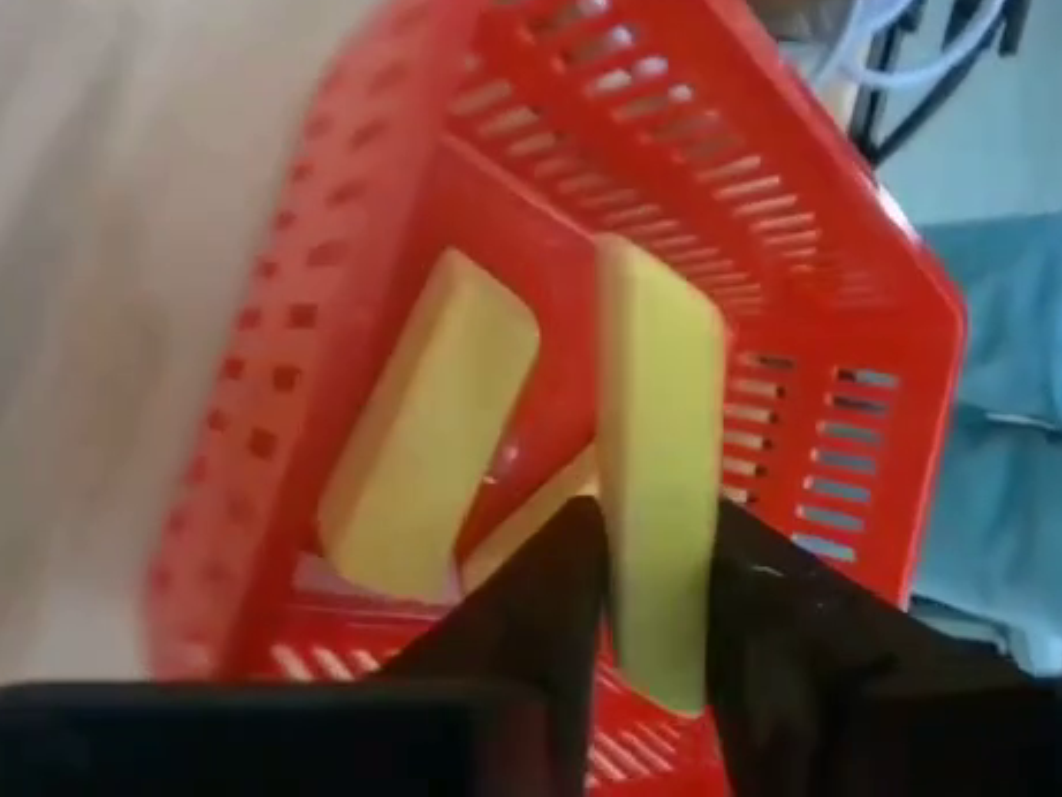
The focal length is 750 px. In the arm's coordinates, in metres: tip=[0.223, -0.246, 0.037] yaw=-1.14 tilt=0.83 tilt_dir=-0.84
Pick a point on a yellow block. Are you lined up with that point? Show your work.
Yellow block: at (660, 487)
Going straight down, the gripper lands at: (487, 478)
Gap right in the image ≈ -0.019 m, ignoring height (the point only appears right of the landing spot because of the viewpoint)
Gap up in the image ≈ 0.012 m
Image right, in the arm's axes = (cos(yaw), sin(yaw)) = (cos(-1.14), sin(-1.14)) = (0.418, -0.909)
Image up, in the arm's axes = (-sin(yaw), cos(yaw)) = (0.909, 0.418)
Move = gap right × image right + gap up × image up = -0.019 × (0.418, -0.909) + 0.012 × (0.909, 0.418) = (0.003, 0.022) m
Goal = tip + move = (0.223, -0.246) + (0.003, 0.022) = (0.226, -0.224) m
Distance to move = √(0.003² + 0.022²) = 0.022 m
Lined up (within 0.02 m)? 0.022 ≥ 0.02, so no
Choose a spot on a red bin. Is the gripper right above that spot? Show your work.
Red bin: at (807, 314)
Going straight down, the gripper lands at: (487, 478)
Gap right in the image ≈ 0.097 m
Gap up in the image ≈ 0.028 m
Image right, in the arm's axes = (cos(yaw), sin(yaw)) = (cos(-1.14), sin(-1.14)) = (0.418, -0.909)
Image up, in the arm's axes = (-sin(yaw), cos(yaw)) = (0.909, 0.418)
Move = gap right × image right + gap up × image up = 0.097 × (0.418, -0.909) + 0.028 × (0.909, 0.418) = (0.066, -0.076) m
Goal = tip + move = (0.223, -0.246) + (0.066, -0.076) = (0.289, -0.322) m
Distance to move = √(0.066² + (-0.076)²) = 0.101 m
Lined up (within 0.02 m)? 0.101 ≥ 0.02, so no
